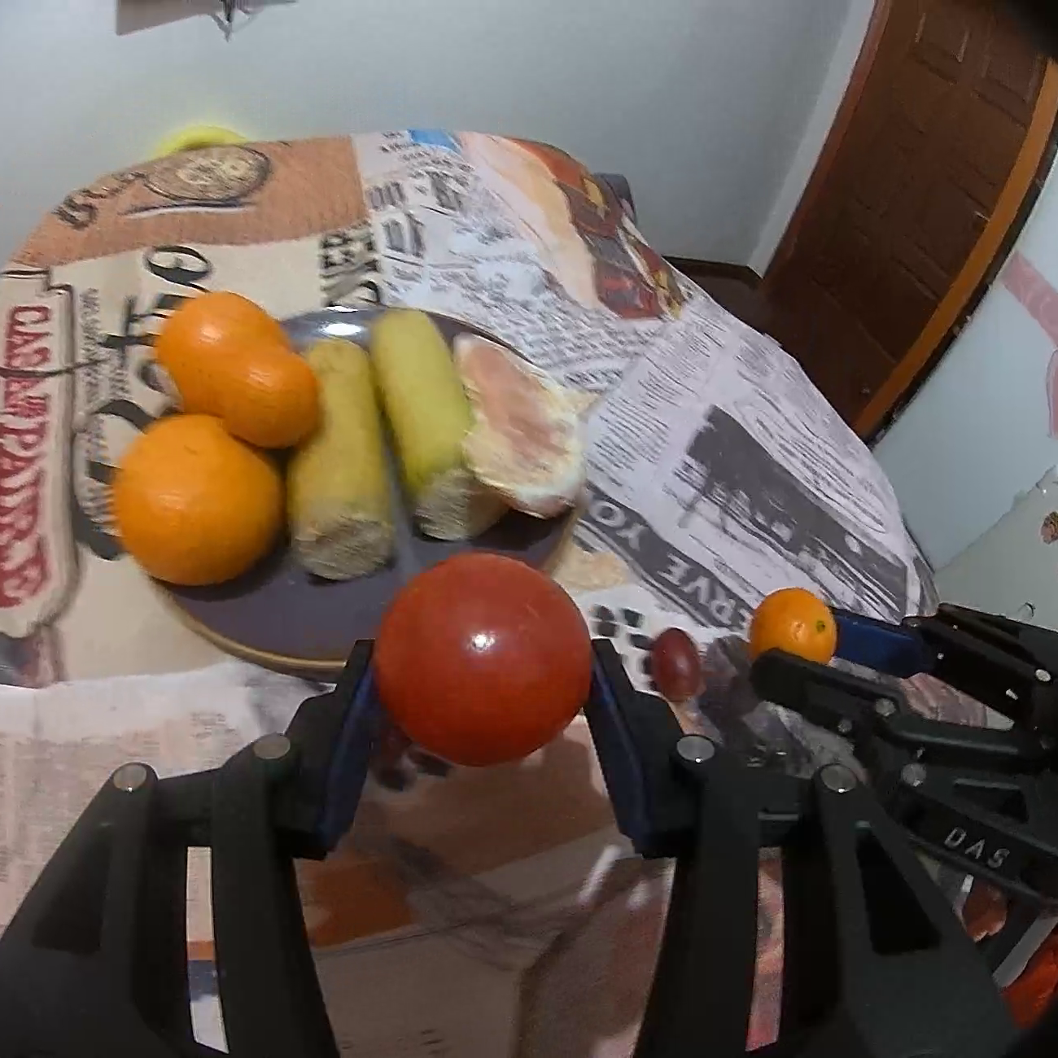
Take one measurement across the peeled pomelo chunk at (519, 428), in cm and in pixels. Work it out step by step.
Physical size ≈ 4.5 cm
Edge pixels: (471, 424), (585, 434)
Size in the image = √((585 - 471)² + (434 - 424)²) = 114 px
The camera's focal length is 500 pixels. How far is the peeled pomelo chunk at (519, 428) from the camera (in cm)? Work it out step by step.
Depth = focal length · physical size / size in the image = 500 · 4.5 / 114 = 19.7 cm
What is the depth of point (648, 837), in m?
0.061
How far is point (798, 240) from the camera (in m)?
1.514
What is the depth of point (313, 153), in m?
0.395
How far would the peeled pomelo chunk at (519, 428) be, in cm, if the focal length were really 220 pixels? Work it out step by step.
Depth = focal length · physical size / size in the image = 220 · 4.5 / 114 = 8.7 cm
